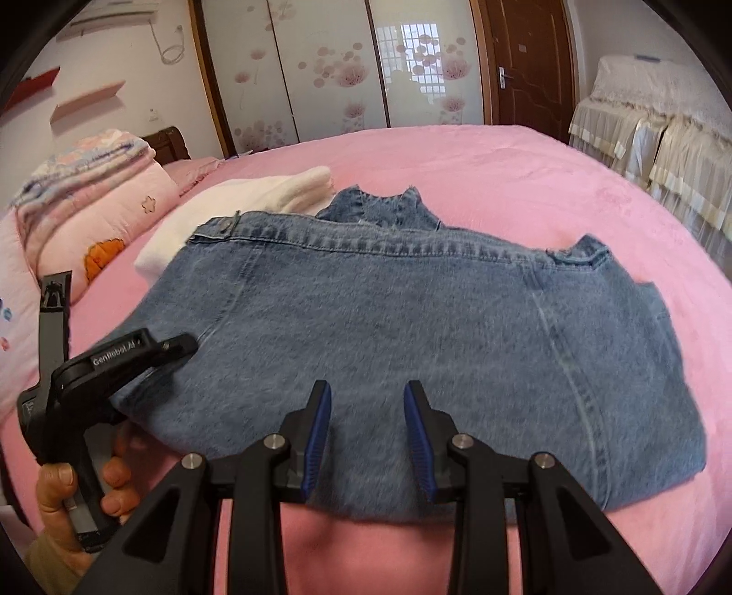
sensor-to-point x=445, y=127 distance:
1.02 meters
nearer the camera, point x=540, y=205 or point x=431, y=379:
Point x=431, y=379
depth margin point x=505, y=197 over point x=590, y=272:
0.16 meters
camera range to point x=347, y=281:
0.25 meters
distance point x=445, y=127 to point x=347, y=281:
1.19 meters
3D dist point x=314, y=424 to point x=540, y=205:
0.43 meters
